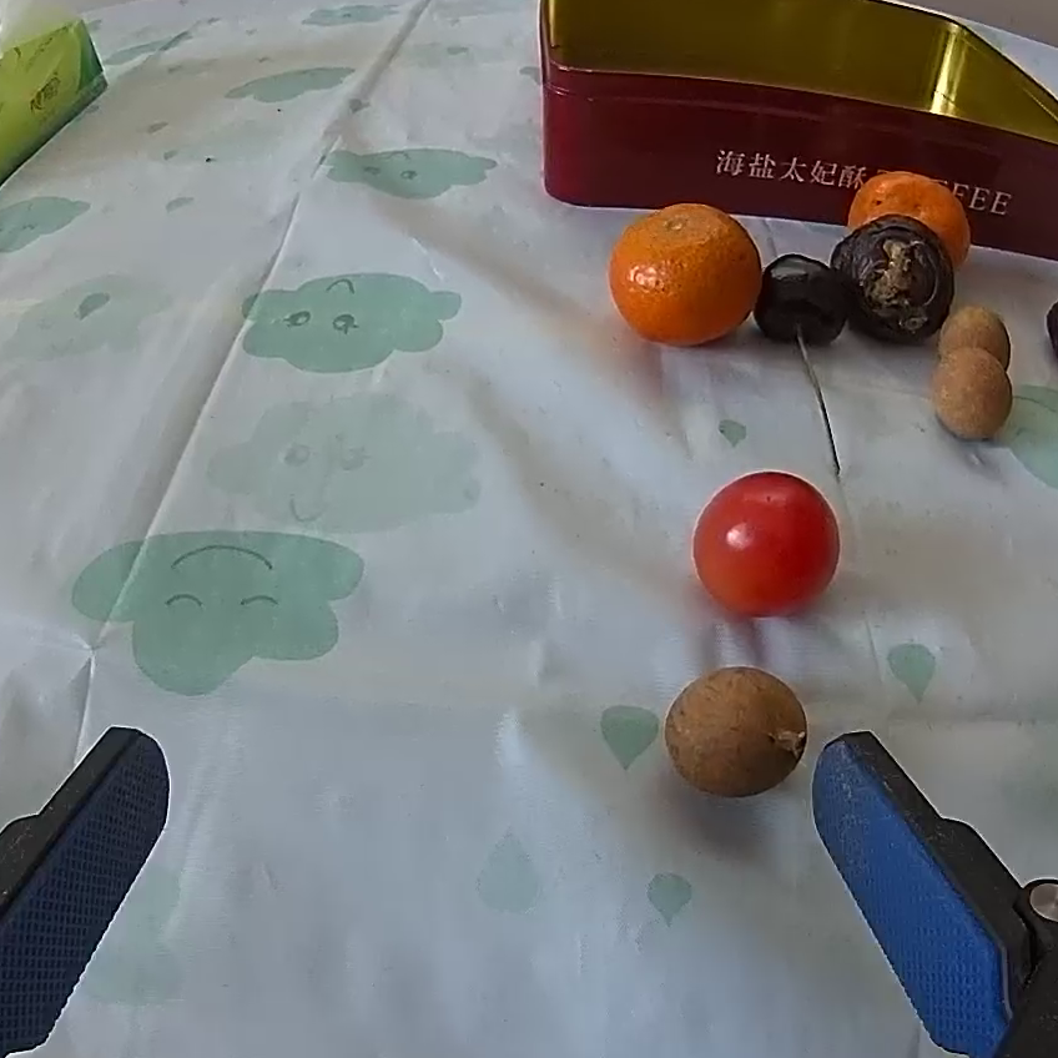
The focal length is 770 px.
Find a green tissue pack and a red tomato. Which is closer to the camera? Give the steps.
Green tissue pack: pixel (18, 74), depth ≈ 30.4 cm
Red tomato: pixel (766, 535), depth ≈ 14.1 cm
Compare the depths: 14.1 < 30.4
Answer: red tomato
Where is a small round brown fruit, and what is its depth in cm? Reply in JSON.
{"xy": [737, 721], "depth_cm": 12.3}
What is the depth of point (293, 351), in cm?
21.4
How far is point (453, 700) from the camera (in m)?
0.149
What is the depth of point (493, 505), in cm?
17.8
